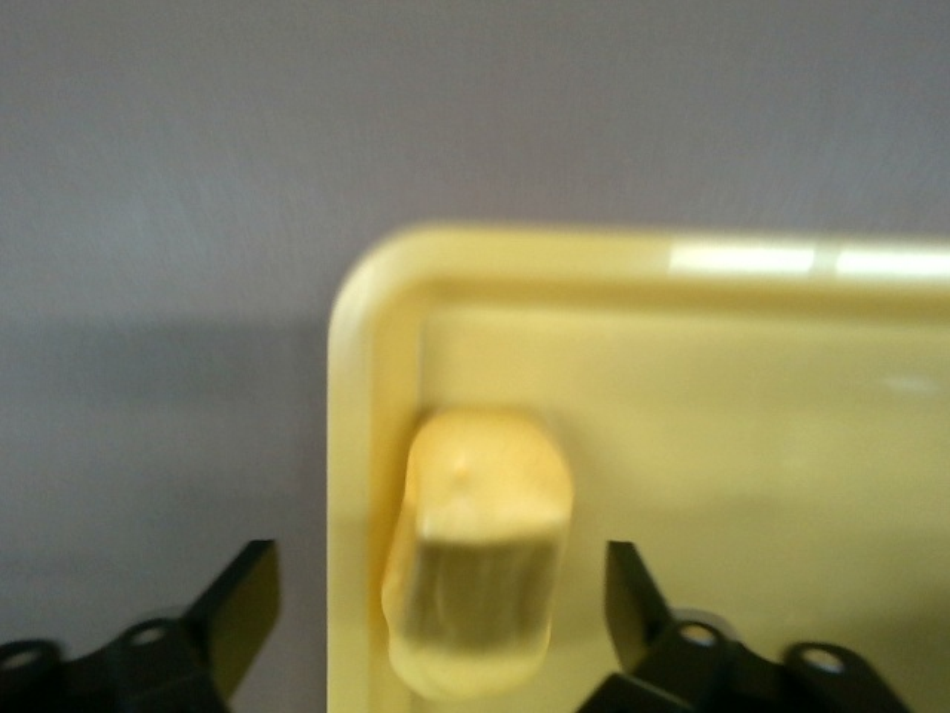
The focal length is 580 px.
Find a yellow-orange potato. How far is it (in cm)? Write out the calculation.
Pixel: (475, 551)
Edge pixels: (393, 542), (558, 573)
Size in the image = √((558 − 393)² + (573 − 542)²) = 168 px
Actual size ≈ 5.9 cm
Depth = focal length × actual size / size in the image = 580 × 5.9 / 168 = 20.4 cm
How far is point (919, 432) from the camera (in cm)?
20.8
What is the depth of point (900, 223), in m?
0.197
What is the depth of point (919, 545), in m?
0.212
